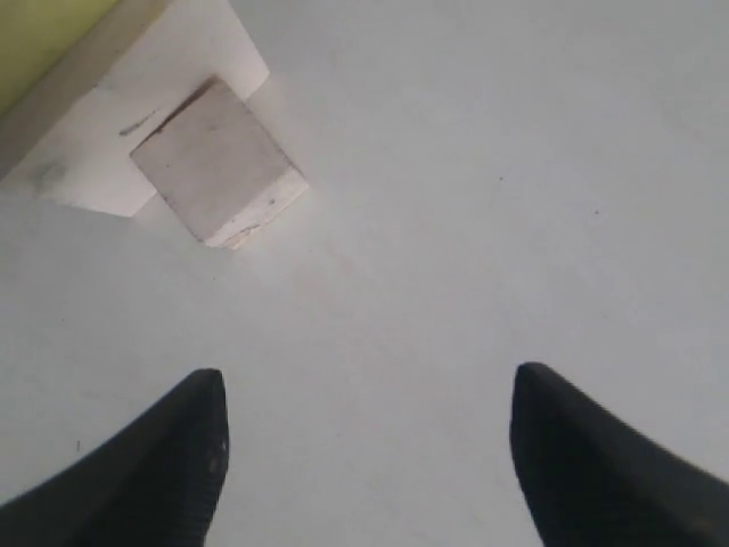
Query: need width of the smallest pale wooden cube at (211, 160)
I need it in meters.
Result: about 0.04 m
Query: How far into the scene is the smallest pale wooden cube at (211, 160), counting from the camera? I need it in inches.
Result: about 7 in
